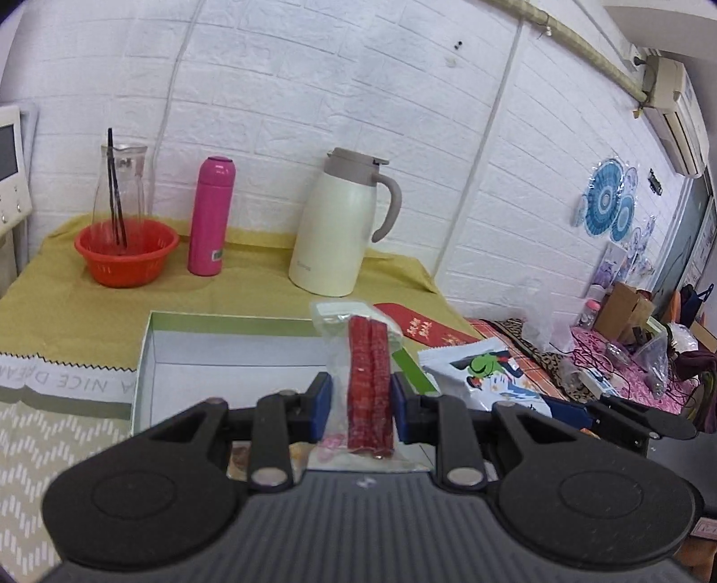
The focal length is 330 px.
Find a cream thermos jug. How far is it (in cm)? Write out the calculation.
Location: (337, 219)
Endpoints: (314, 293), (375, 157)
Size in pixels = √((375 − 314)² + (293 − 157)²) = 149 px
Physical size ≈ 26.5 cm
Depth = focal length × physical size ÷ size in pixels = 330 × 26.5 ÷ 149 = 58.7 cm
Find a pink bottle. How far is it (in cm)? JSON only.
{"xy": [215, 185], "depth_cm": 47.0}
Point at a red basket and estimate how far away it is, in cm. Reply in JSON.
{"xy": [110, 270], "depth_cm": 37.6}
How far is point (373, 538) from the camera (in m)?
0.045
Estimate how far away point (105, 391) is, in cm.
25.1
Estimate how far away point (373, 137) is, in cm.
61.7
